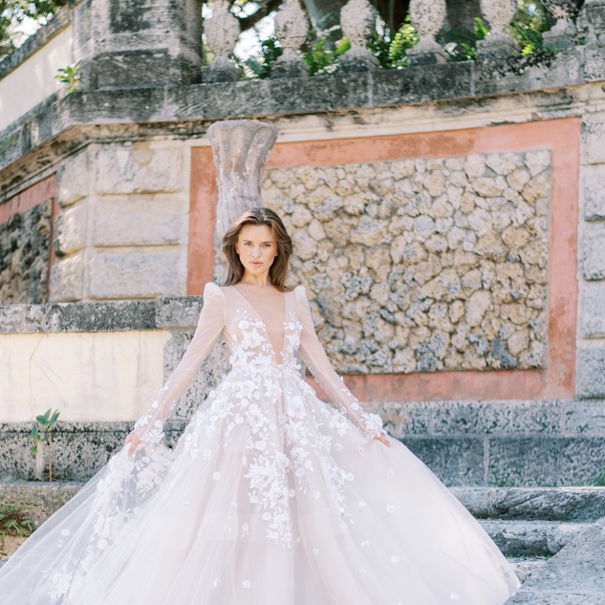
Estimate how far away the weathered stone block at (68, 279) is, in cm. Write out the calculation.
Endpoints: (67, 256), (66, 301)
Physical size ~ 36.0 cm
Size in the image = sqrt((67 - 66)**2 + (301 - 256)**2) = 45 px
Focal length ~ 1240 px
Distance = focal length * physical size / size in the image = 1240 * 36.0 / 45 = 992.0 cm
